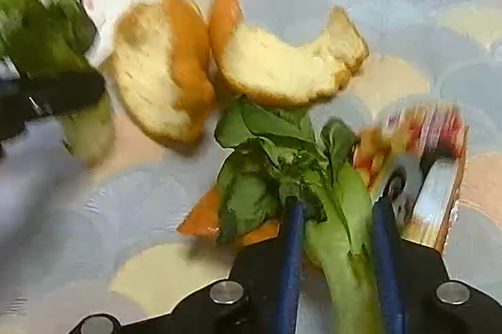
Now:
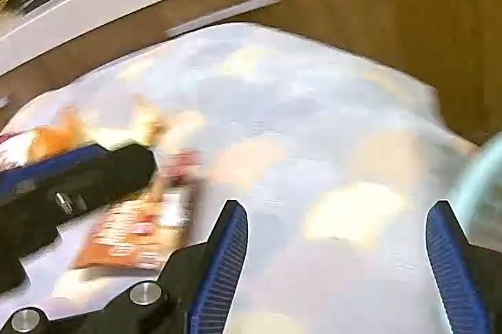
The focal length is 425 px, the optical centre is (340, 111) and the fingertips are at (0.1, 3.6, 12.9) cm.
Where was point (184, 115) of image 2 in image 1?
[387, 61]
